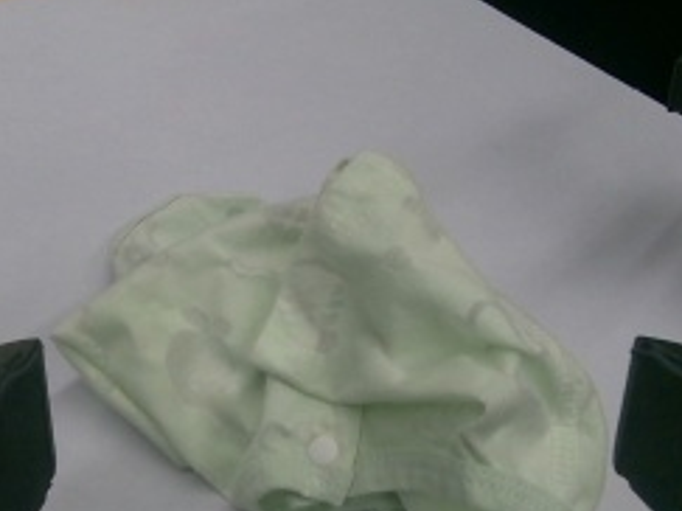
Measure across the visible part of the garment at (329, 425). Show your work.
True size ≈ 9.8 cm
Edge pixels: (246, 509), (478, 276)
Size in the image = √((478 - 246)² + (509 - 276)²) = 329 px
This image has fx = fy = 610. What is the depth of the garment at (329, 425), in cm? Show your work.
Distance = focal length · true size / size in the image = 610 · 9.8 / 329 = 18.2 cm
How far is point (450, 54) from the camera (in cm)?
42.1
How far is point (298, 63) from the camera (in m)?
0.378
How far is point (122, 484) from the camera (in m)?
0.195
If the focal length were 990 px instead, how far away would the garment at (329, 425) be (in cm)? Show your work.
Distance = focal length · true size / size in the image = 990 · 9.8 / 329 = 29.5 cm
